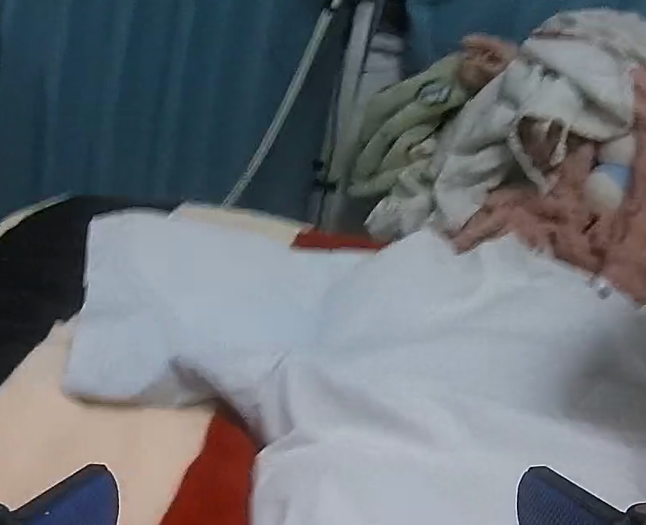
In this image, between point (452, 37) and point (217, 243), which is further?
point (452, 37)

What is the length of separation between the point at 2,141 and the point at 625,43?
1541 millimetres

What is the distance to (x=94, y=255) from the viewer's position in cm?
42.6

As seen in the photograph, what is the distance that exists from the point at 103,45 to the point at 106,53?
0.076ft

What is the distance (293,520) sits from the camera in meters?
0.27

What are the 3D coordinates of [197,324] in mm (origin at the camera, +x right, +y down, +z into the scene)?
(-80, 39, 393)

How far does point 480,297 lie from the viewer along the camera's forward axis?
52.3 centimetres

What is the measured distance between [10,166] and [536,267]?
4.798 feet

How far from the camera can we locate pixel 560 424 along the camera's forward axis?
1.210 feet

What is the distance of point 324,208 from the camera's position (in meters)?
1.32

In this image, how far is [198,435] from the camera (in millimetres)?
314

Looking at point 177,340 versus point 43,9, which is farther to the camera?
point 43,9

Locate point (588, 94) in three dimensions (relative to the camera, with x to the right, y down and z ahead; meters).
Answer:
(0.487, -0.319, 1.055)

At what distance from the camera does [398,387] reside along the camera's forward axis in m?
0.36

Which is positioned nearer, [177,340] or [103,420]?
[103,420]

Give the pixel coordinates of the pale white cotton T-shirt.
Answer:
(448, 375)

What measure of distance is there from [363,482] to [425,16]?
1332 mm

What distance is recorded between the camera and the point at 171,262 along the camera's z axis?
0.46 meters
